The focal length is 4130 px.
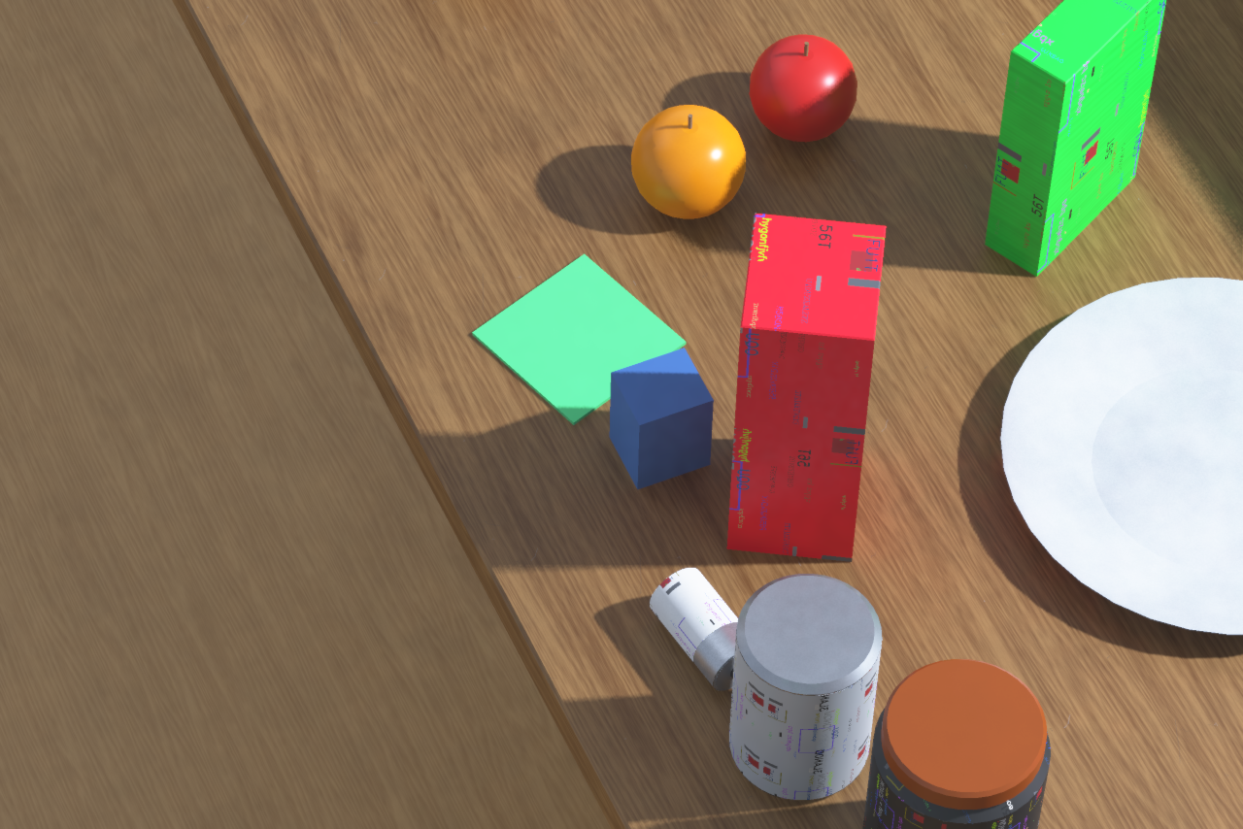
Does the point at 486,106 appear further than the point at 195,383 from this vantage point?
No

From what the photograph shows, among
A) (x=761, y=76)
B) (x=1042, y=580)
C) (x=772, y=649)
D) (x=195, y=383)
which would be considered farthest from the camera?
(x=195, y=383)

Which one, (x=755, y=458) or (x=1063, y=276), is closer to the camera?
(x=755, y=458)

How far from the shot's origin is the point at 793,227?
2.135 m

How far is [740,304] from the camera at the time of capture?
2.358 metres

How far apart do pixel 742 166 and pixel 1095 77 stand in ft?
0.722

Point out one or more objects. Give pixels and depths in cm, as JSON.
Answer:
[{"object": "tile", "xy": [576, 337], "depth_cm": 233.9}, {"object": "block", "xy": [660, 418], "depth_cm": 223.5}]

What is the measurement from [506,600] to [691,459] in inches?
5.26

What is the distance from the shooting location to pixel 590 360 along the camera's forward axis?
2329mm

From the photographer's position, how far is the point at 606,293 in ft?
7.735

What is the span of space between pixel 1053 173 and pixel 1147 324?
0.353ft

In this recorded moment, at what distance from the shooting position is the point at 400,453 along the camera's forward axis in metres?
3.034

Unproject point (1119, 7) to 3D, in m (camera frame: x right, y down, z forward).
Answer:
(0.274, -0.224, 2.271)

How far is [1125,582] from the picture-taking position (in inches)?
87.68

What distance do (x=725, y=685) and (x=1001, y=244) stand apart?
1.124 feet

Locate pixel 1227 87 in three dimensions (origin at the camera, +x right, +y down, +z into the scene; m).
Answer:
(0.361, -0.195, 2.461)

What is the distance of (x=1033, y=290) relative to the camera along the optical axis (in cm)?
236.7

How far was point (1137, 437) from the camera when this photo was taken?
2300 millimetres
